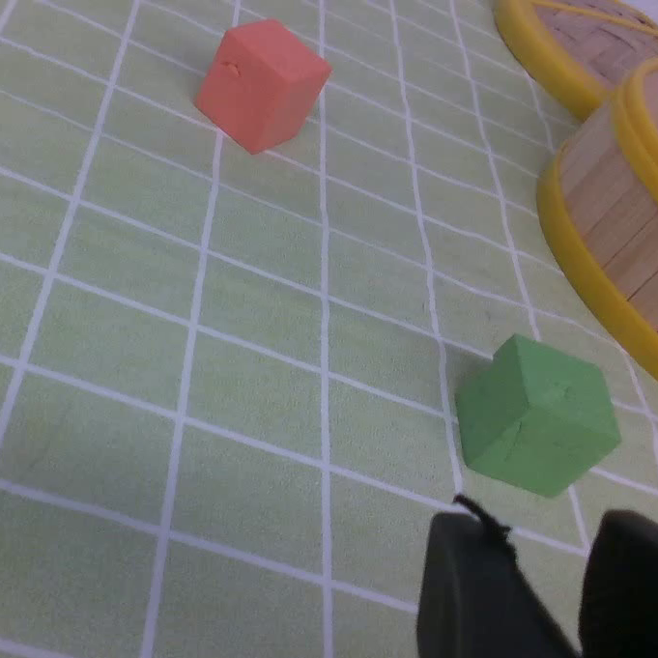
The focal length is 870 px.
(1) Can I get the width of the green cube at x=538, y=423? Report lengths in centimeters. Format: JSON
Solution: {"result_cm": 5.4}
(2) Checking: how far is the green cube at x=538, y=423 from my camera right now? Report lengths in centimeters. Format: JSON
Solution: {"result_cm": 27.6}
